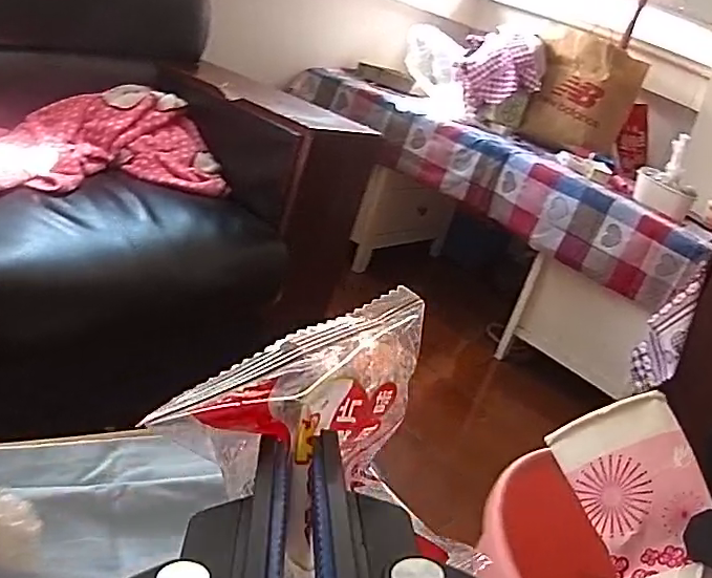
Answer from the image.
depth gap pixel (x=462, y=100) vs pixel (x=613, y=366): 0.30m
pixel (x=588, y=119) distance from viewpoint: 1.74m
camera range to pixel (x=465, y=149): 1.64m
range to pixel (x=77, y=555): 0.28m
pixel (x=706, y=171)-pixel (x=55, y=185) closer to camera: pixel (x=55, y=185)
